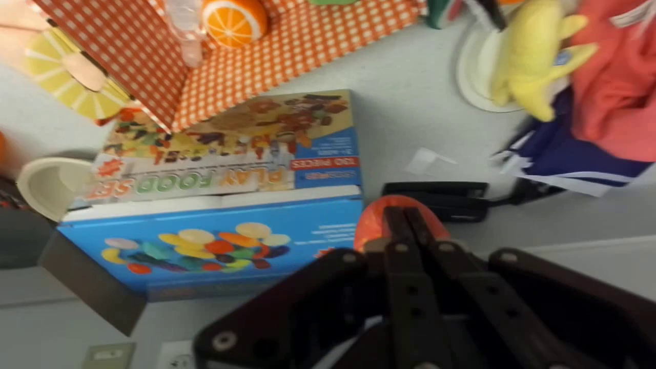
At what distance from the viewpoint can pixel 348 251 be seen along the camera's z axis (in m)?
0.122

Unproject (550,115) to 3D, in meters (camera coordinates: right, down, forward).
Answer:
(0.249, -0.079, 0.425)

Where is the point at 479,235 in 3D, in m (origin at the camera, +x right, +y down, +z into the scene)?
(0.245, 0.082, 0.613)

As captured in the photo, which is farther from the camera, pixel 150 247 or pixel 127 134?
pixel 127 134

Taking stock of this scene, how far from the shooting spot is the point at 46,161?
491 millimetres

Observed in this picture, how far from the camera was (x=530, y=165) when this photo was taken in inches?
20.03

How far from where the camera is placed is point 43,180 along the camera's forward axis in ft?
1.732

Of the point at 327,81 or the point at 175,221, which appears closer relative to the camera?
the point at 175,221

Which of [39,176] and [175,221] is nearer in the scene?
[175,221]

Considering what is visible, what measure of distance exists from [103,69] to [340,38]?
0.202 m

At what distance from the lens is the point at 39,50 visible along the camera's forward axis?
31.5 centimetres

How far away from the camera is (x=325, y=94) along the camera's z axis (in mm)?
447

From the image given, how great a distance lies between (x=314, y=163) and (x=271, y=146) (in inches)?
2.15

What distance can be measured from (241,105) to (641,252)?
0.624 metres

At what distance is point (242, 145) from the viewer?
0.391 metres

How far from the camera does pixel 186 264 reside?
1.321 ft

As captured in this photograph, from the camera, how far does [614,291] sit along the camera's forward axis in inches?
4.06

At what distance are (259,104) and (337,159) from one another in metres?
0.137

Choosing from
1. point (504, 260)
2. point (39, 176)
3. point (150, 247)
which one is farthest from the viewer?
point (39, 176)

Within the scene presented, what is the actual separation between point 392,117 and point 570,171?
0.819 feet

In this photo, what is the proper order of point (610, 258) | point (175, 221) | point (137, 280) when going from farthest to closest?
point (610, 258) > point (137, 280) > point (175, 221)

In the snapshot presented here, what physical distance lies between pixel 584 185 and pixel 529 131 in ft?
0.379

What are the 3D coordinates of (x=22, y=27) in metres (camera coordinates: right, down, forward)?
(-0.302, -0.155, 0.370)
